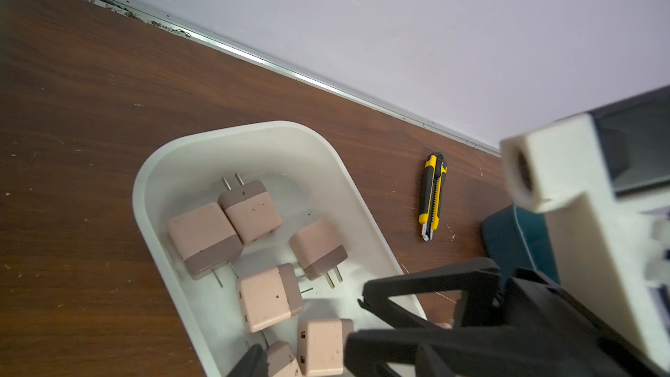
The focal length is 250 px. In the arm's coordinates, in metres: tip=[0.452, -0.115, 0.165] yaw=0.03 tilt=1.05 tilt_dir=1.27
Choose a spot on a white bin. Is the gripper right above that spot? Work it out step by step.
White bin: at (279, 153)
Spot straight below the gripper: (251, 351)
Error right in the image ≈ -0.007 m (measured in the arm's xy plane; from this camera angle, the point appears right of the landing spot)
Error up in the image ≈ 0.163 m
Image right, in the arm's axes = (cos(yaw), sin(yaw)) = (cos(0.03), sin(0.03)) = (1.000, 0.030)
Image up, in the arm's axes = (-sin(yaw), cos(yaw)) = (-0.030, 1.000)
Move = error right × image right + error up × image up = -0.007 × (1.000, 0.030) + 0.163 × (-0.030, 1.000) = (-0.012, 0.163) m
New position = tip + move = (0.452, -0.115) + (-0.012, 0.163) = (0.440, 0.048) m
Distance to move = √((-0.012)² + 0.163²) = 0.163 m
Lined up (within 0.02 m)? 0.163 ≥ 0.02, so no
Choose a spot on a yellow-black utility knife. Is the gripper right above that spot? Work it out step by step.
Yellow-black utility knife: at (434, 168)
Spot straight below the gripper: (251, 351)
Error right in the image ≈ 0.244 m
Error up in the image ≈ 0.240 m
Image right, in the arm's axes = (cos(yaw), sin(yaw)) = (cos(0.03), sin(0.03)) = (1.000, 0.030)
Image up, in the arm's axes = (-sin(yaw), cos(yaw)) = (-0.030, 1.000)
Move = error right × image right + error up × image up = 0.244 × (1.000, 0.030) + 0.240 × (-0.030, 1.000) = (0.237, 0.247) m
New position = tip + move = (0.452, -0.115) + (0.237, 0.247) = (0.689, 0.132) m
Distance to move = √(0.237² + 0.247²) = 0.342 m
Lined up (within 0.02 m)? 0.342 ≥ 0.02, so no
